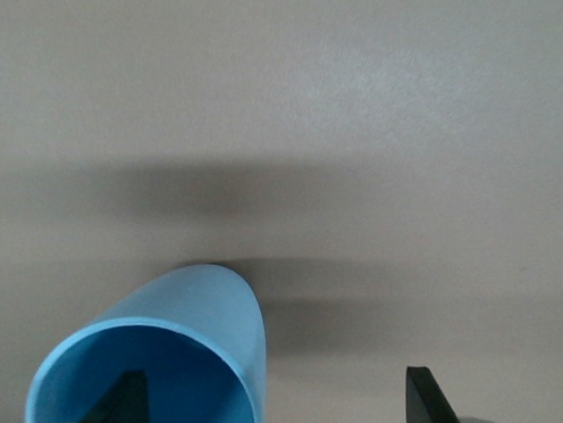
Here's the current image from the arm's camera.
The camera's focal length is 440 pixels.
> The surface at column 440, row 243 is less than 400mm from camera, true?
yes
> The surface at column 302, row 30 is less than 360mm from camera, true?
yes
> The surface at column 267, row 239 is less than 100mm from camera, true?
no
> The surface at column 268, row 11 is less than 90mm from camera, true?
no
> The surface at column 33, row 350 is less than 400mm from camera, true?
yes
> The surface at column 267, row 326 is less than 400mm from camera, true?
yes
